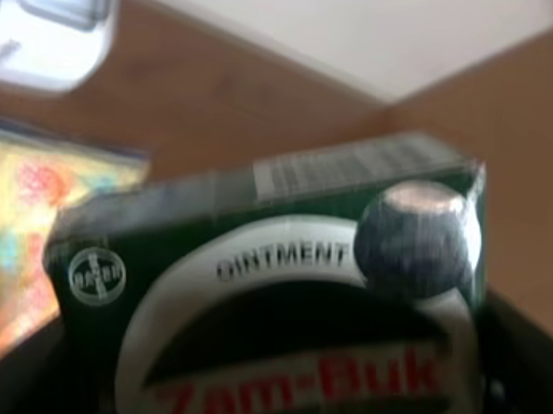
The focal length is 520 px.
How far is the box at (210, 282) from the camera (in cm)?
6.9
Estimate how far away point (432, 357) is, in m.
0.070
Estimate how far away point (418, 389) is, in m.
0.071
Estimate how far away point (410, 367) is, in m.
0.070
